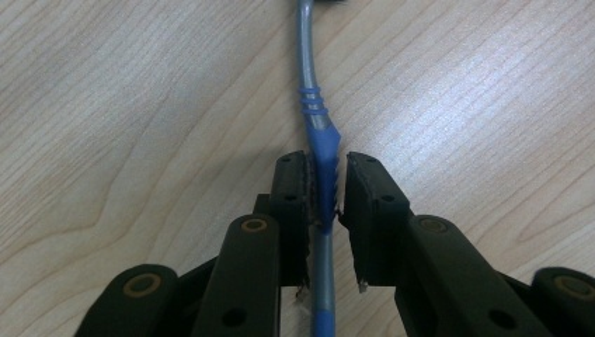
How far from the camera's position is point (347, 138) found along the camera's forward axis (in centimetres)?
11.2

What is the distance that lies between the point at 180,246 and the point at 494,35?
13.9 centimetres

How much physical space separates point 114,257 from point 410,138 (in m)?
0.12

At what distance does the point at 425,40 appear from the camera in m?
0.11

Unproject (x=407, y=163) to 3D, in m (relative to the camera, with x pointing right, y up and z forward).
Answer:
(0.041, 0.002, 0.114)

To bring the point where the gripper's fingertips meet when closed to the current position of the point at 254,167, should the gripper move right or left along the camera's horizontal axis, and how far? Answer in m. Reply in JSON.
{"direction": "left", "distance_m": 0.025}

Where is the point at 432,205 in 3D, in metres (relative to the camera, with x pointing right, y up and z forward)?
(0.053, -0.014, 0.118)

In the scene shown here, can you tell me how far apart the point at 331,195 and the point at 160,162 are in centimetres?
6.5

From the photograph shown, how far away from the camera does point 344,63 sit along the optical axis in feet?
0.35

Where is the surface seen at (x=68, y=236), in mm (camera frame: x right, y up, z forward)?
(-89, -26, 117)

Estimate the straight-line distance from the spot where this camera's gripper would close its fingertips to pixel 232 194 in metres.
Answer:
0.03

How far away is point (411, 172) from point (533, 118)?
49mm

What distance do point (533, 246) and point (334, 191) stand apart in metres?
0.09

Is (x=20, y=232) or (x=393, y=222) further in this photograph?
(x=20, y=232)

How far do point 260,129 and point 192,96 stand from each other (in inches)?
1.04

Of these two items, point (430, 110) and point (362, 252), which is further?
point (430, 110)

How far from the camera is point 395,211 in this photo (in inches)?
2.84

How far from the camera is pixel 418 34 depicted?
0.346 feet

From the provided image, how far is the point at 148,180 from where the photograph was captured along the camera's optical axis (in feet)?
0.37

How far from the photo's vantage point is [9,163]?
0.363ft

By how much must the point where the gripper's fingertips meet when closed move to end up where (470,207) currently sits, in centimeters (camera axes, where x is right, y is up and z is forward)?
(5.8, -0.8, 0.5)

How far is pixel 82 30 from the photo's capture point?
0.10 metres

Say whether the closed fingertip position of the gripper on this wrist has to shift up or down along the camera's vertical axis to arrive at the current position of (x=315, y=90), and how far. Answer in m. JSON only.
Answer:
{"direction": "up", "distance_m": 0.033}

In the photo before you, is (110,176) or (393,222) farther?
(110,176)

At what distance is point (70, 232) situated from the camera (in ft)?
0.38
